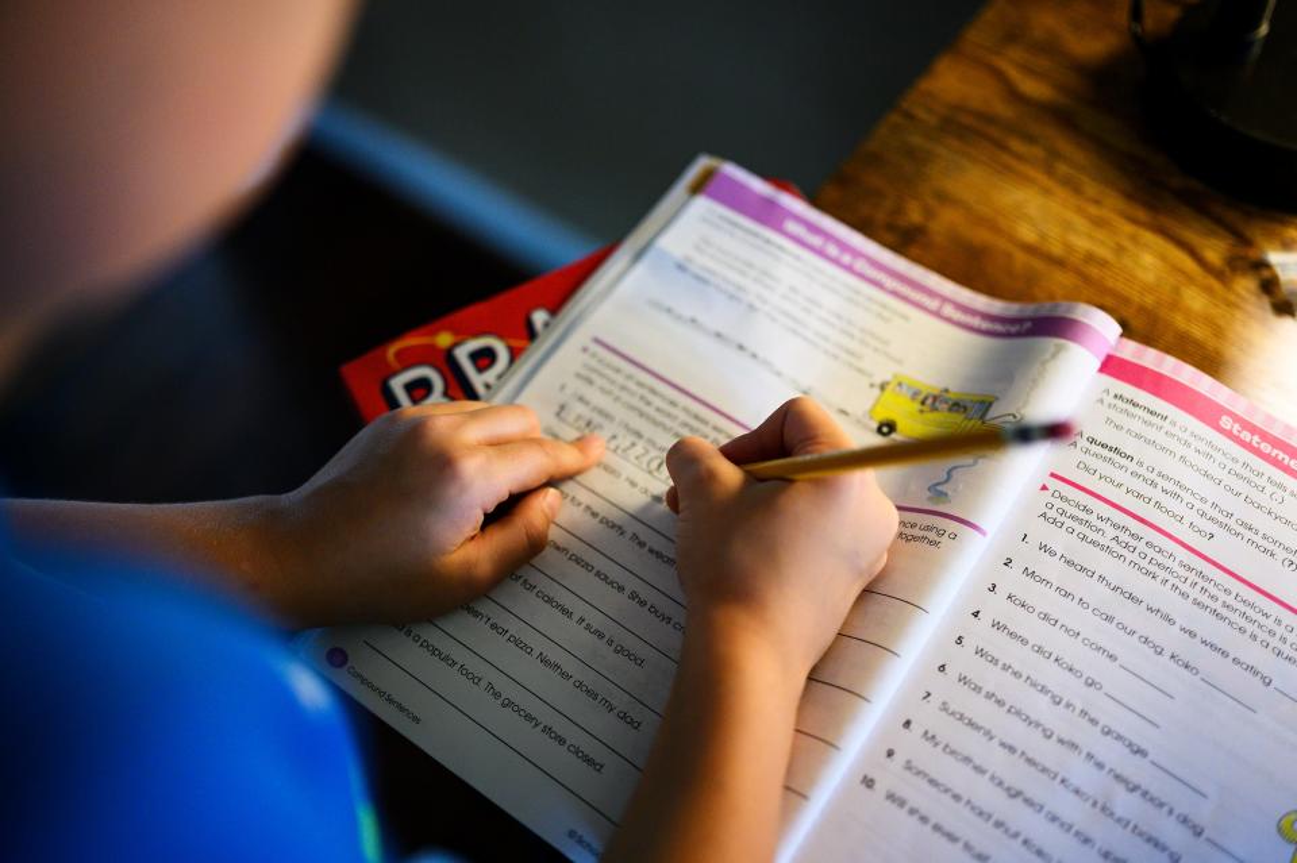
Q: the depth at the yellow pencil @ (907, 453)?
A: Approximately 45 cm
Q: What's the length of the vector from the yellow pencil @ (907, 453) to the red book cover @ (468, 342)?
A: Approximately 25 cm
